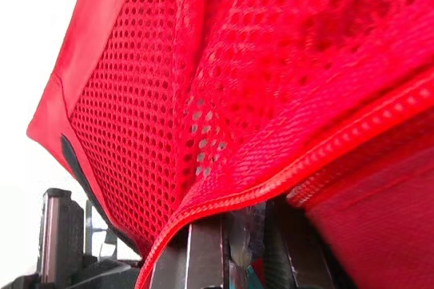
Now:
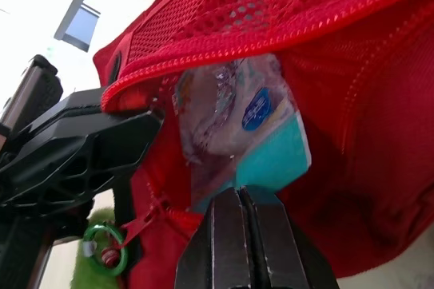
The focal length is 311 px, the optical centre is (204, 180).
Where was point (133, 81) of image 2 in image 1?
moved
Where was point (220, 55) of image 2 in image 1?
moved
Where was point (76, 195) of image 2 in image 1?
moved
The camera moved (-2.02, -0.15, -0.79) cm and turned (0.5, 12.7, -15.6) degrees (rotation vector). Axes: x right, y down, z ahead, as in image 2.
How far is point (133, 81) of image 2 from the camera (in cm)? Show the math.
In image 1: it moved, so can't triangulate
Estimated depth ≈ 9.2 cm
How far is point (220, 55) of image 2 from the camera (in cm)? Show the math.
In image 1: it moved, so can't triangulate
Estimated depth ≈ 8.3 cm
